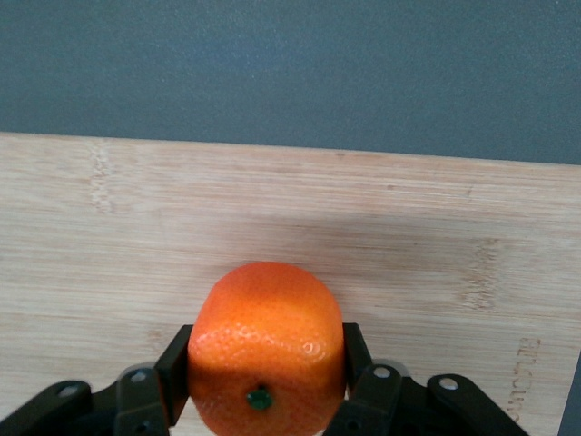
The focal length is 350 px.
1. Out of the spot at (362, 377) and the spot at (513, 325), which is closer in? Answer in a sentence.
The nearer one is the spot at (362, 377).
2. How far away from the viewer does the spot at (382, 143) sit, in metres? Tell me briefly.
About 0.167m.
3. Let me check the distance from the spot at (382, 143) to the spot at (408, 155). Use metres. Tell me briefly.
Around 0.015m.
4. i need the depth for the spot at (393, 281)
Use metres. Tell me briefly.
0.169m or so.
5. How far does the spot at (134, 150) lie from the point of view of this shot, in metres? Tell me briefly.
Depth: 0.160m.
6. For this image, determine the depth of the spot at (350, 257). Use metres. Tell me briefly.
About 0.167m from the camera.
